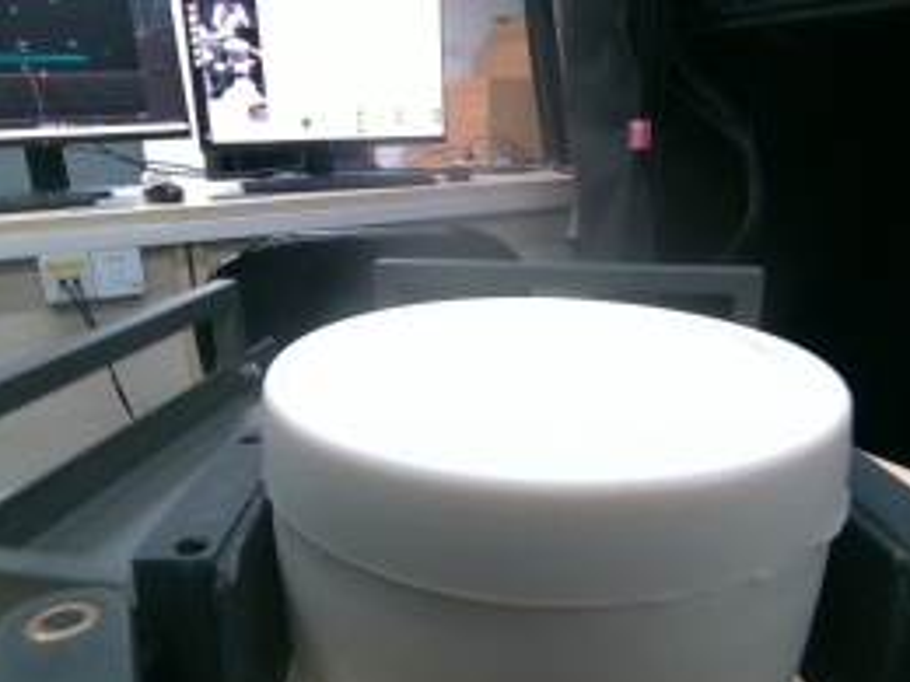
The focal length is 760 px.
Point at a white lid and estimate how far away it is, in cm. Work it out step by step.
Position in the image: (551, 410)
Edge pixels: (267, 451), (848, 451)
Apparent span = 848 - 267 = 581 px
Physical span ≈ 5.4 cm
Depth = focal length * physical span / apparent span = 760 * 5.4 / 581 = 7.1 cm
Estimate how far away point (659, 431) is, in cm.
6.7
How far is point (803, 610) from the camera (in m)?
0.074
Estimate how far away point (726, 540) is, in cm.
6.2
